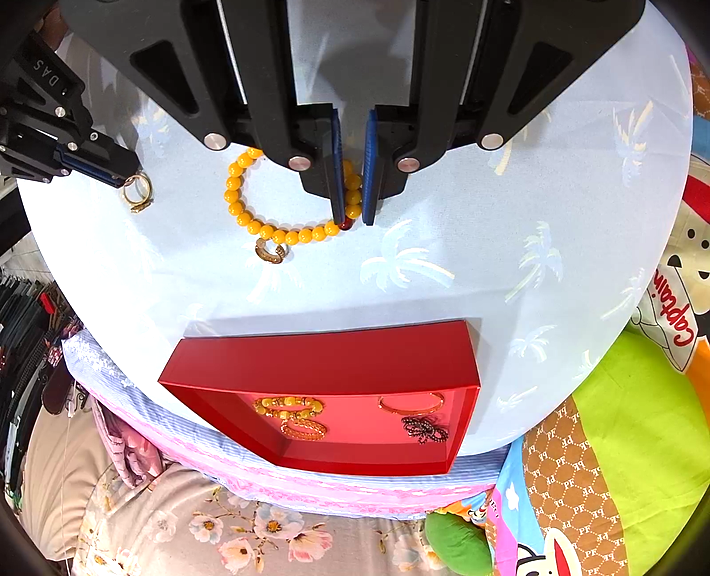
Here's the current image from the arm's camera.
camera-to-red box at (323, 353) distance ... 16.7 cm
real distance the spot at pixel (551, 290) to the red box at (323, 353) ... 15.2 cm
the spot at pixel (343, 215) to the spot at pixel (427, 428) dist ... 25.4 cm
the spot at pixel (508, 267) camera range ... 13.7 cm
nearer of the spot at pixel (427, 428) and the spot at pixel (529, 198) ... The spot at pixel (529, 198)
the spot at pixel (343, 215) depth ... 11.2 cm
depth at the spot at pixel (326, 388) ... 14.5 cm
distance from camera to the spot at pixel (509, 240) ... 12.6 cm
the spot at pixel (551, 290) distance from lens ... 14.1 cm
